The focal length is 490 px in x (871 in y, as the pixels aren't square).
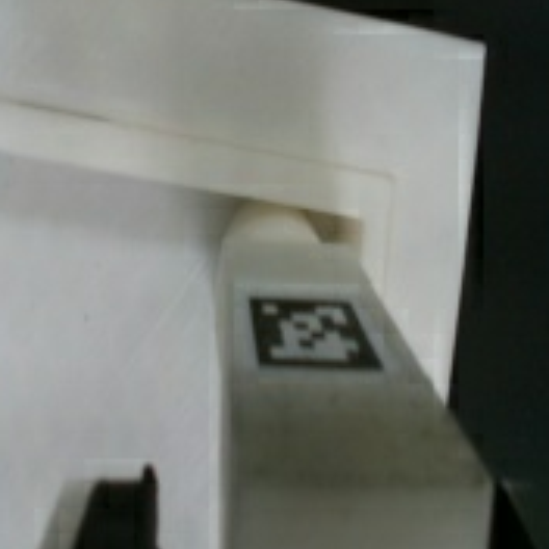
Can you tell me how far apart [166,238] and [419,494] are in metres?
0.093

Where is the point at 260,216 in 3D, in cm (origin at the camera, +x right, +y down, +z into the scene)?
(-0.4, -0.9, 12.9)

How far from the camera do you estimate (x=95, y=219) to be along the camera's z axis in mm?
139

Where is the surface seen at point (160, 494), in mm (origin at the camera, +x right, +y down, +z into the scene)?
(-35, 39, 154)

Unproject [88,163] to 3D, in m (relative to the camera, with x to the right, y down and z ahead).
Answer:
(-0.043, -0.014, 0.113)

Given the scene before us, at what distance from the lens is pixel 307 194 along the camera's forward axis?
121mm

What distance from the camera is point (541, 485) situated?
180 mm

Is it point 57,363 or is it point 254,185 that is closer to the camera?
point 254,185

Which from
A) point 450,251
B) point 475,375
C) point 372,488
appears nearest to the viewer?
point 372,488

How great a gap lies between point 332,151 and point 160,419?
0.071 metres

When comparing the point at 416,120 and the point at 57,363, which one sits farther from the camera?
the point at 57,363

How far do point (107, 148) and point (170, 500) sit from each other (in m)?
0.070

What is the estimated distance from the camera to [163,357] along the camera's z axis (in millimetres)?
148

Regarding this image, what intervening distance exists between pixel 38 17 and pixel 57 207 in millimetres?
38

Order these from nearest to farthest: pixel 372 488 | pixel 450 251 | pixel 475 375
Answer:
1. pixel 372 488
2. pixel 450 251
3. pixel 475 375

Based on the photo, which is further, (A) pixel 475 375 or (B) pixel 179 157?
(A) pixel 475 375

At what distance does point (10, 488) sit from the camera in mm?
147

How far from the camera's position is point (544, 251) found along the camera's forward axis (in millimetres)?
164

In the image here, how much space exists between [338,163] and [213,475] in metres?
0.071

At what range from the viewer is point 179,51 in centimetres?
11.2

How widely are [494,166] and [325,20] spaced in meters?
0.072

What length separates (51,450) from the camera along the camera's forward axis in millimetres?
147

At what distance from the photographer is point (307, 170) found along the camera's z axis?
4.73 inches
